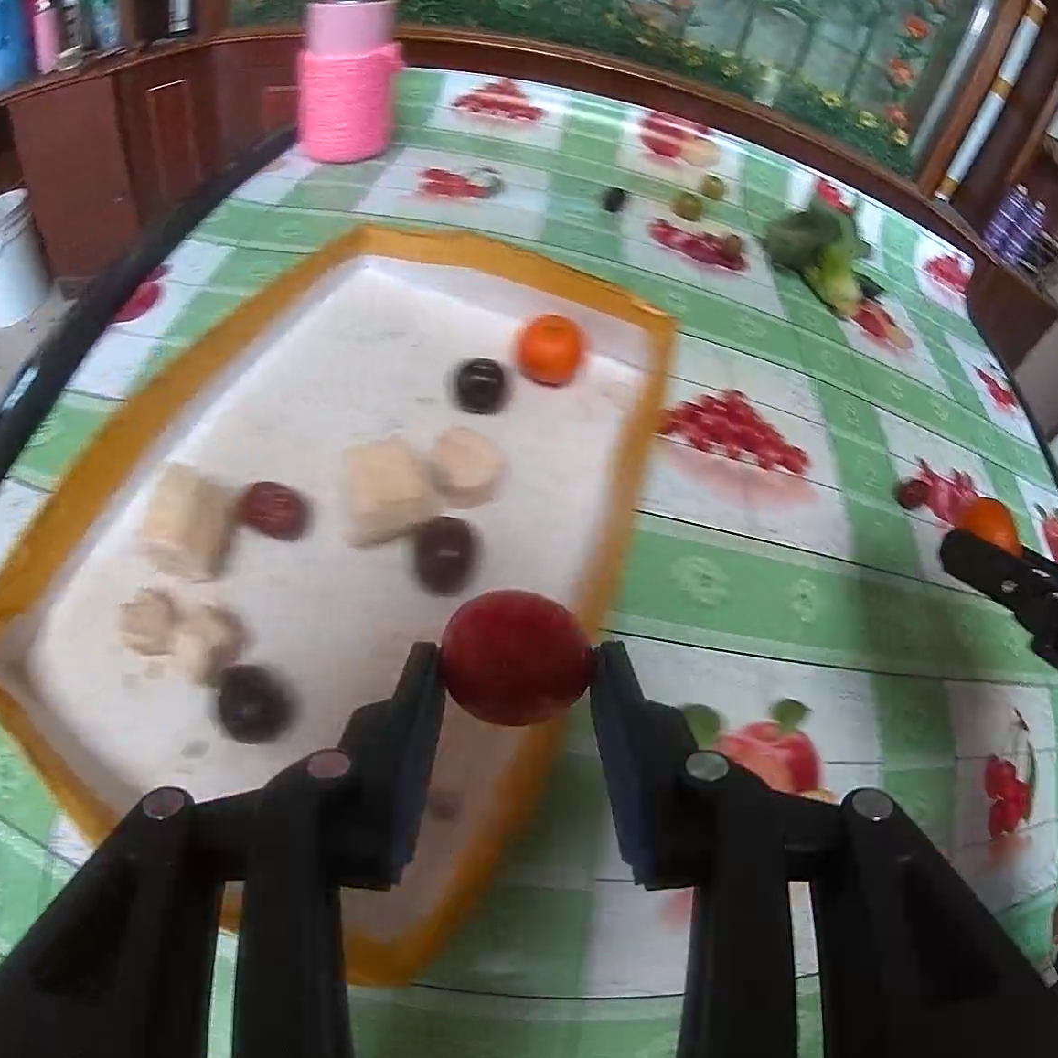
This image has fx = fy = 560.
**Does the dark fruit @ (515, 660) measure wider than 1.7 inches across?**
no

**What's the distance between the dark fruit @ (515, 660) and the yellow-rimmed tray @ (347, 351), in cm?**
20.9 centimetres

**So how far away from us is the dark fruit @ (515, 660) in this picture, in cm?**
10.6 centimetres

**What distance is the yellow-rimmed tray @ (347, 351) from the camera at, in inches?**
10.4 inches

